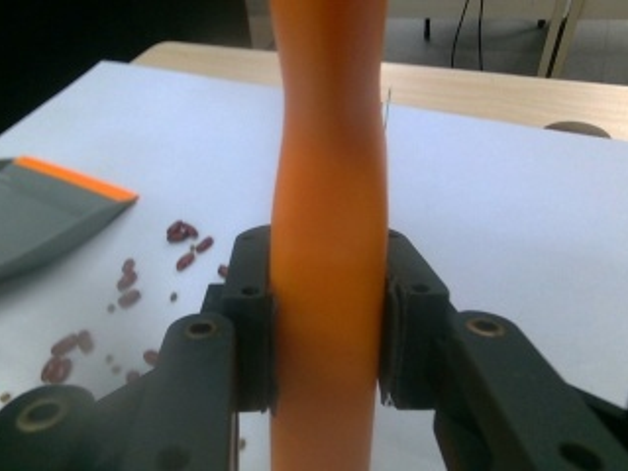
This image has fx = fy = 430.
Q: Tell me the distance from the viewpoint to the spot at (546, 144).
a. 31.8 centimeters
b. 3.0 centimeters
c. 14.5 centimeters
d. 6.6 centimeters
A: a.
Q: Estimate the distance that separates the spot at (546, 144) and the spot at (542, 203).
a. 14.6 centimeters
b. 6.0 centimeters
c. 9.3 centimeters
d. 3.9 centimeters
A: b.
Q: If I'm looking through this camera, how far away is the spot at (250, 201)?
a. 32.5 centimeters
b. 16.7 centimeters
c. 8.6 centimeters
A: a.
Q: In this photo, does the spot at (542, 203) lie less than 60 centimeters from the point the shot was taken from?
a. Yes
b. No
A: a.
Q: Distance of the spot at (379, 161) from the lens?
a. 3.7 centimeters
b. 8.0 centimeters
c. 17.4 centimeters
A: b.
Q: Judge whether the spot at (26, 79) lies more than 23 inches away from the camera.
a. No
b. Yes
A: b.
